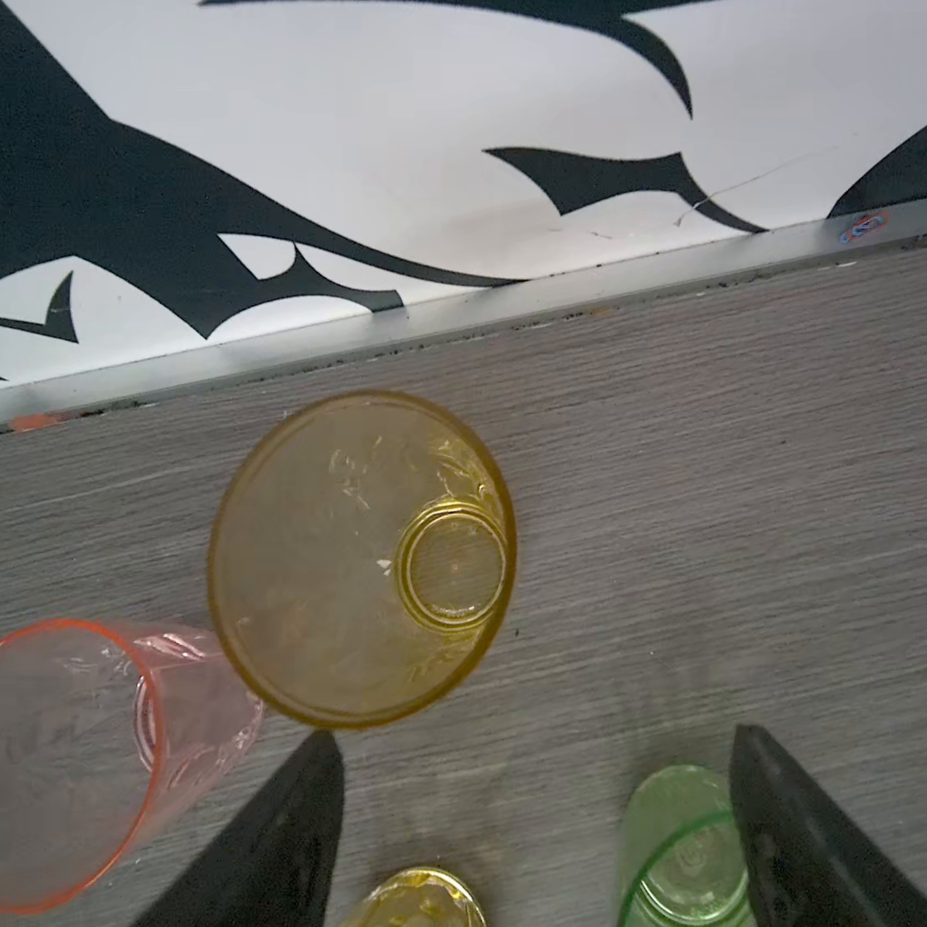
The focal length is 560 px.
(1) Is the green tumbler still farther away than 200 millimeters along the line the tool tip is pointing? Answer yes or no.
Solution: no
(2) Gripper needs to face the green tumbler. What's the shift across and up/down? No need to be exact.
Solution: Correction is 65 millimeters to the right and 186 millimeters down.
